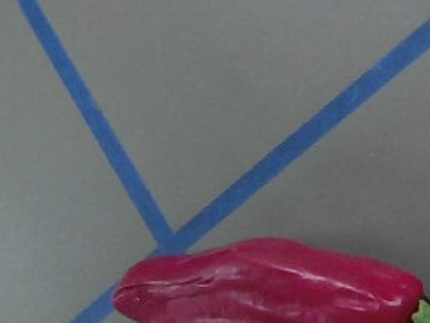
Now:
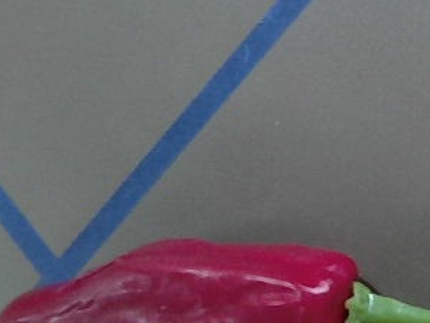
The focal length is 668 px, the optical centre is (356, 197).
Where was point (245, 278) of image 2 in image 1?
[337, 285]
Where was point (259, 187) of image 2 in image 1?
[350, 205]
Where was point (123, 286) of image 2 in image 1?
[238, 272]
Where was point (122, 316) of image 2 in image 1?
[233, 296]
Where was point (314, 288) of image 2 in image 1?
[390, 302]
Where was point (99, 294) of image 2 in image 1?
[217, 275]
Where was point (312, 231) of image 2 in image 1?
[388, 248]
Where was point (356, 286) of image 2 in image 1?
[421, 302]
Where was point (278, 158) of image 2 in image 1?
[369, 184]
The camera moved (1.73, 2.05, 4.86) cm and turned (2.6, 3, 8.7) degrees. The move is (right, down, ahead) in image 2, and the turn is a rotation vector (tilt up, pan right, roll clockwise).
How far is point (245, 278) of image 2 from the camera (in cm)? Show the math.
In image 1: (337, 285)
Lens distortion: small
Without the rotation = (337, 285) rotated by (-2.6, -3, -8.7) degrees = (318, 321)
Disparity in x = 318 − 245 = 73 px
Pixels from centre = 318 − 356 = -38 px
Depth = (focal length × move right − pixels from centre × move ahead) ÷ disparity = (668 × 1.73 − (-38) × 4.86) ÷ 73 = (1155.64 − (-184.68)) ÷ 73 = 1340.32 ÷ 73 = 18.4 cm
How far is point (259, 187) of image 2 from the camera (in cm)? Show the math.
In image 1: (350, 205)
Lens distortion: small
Without the rotation = (350, 205) rotated by (-2.6, -3, -8.7) degrees = (319, 239)
Disparity in x = 319 − 259 = 60 px
Pixels from centre = 319 − 356 = -37 px
Depth = (focal length × move right − pixels from centre × move ahead) ÷ disparity = (668 × 1.73 − (-37) × 4.86) ÷ 60 = (1155.64 − (-179.82)) ÷ 60 = 1335.46 ÷ 60 = 22.3 cm
